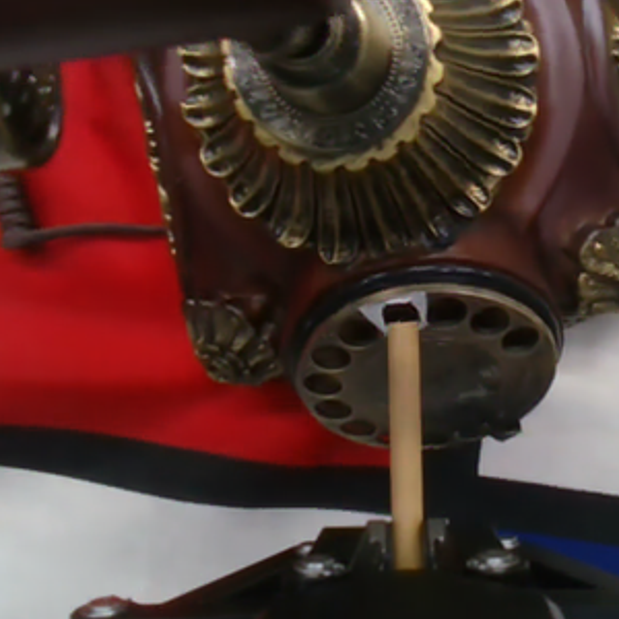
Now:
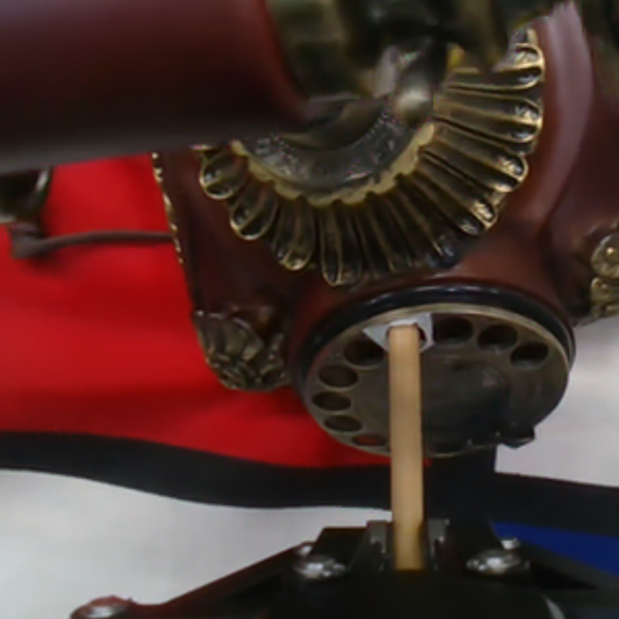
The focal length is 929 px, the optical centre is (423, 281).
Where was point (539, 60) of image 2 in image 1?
[534, 49]
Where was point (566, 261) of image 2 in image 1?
[555, 255]
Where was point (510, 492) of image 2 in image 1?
[495, 497]
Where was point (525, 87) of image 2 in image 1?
[520, 74]
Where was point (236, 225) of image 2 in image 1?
[235, 203]
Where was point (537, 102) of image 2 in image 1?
[531, 89]
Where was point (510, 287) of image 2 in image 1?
[503, 271]
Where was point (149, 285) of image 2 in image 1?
[141, 281]
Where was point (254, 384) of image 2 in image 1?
[243, 376]
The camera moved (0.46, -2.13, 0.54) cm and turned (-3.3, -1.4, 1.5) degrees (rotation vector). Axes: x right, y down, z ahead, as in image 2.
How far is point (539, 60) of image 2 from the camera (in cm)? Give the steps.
Match in image 1: (534, 49)
Lens distortion: small
Corrected for the turn = (534, 49) rotated by (3.3, 1.4, -1.5) degrees = (552, -13)
Disparity in y = -13 - 60 = -73 px
Pixels from centre = -13 - 281 = -294 px
Depth = (focal length * move down - pixels from centre * move ahead) / disparity = (929 * (-2.13) - (-294) * 0.54) / (-73) = (-1978.77 - (-158.76)) / (-73) = -1820.01 / (-73) = 24.9 cm
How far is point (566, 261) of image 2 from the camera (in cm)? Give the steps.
Match in image 1: (555, 255)
Lens distortion: small
Corrected for the turn = (555, 255) rotated by (3.3, 1.4, -1.5) degrees = (577, 197)
Disparity in y = 197 - 261 = -64 px
Pixels from centre = 197 - 281 = -84 px
Depth = (focal length * move down - pixels from centre * move ahead) / disparity = (929 * (-2.13) - (-84) * 0.54) / (-64) = (-1978.77 - (-45.36)) / (-64) = -1933.41 / (-64) = 30.2 cm
